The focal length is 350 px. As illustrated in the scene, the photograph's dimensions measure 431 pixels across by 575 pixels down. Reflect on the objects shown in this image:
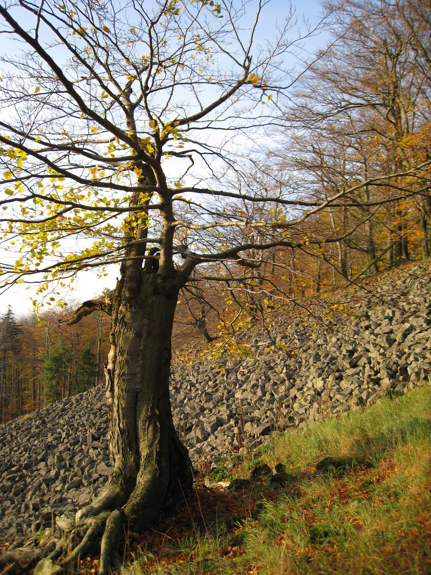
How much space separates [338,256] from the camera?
13016mm

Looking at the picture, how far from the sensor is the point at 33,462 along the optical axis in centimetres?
944

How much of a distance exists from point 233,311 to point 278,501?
539 centimetres

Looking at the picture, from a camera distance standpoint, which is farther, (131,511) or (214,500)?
(214,500)

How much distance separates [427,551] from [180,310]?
8.96 meters

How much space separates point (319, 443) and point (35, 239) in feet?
15.9

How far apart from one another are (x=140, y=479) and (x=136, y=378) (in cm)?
102

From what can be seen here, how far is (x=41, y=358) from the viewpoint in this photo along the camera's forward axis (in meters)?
32.5

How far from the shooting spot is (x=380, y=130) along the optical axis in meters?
12.3

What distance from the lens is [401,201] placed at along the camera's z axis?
441 inches

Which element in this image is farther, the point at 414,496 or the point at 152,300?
the point at 152,300

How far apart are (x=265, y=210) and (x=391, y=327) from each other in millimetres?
5595

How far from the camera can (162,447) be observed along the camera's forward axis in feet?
12.3

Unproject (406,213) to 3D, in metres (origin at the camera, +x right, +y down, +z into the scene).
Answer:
(6.76, -2.62, 12.27)

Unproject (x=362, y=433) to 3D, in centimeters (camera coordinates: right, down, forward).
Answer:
(207, 207, 490)

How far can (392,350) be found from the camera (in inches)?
309

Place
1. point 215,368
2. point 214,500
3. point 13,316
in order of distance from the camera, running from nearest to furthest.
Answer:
point 214,500
point 215,368
point 13,316

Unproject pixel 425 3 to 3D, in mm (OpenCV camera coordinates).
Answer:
(6539, -8832, 10789)

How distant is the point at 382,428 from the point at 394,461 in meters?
1.21

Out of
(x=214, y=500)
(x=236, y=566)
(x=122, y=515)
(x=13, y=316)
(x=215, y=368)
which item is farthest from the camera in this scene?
(x=13, y=316)

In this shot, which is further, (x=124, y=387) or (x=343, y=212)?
(x=343, y=212)

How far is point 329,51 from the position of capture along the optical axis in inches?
190

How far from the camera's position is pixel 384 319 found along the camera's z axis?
939cm
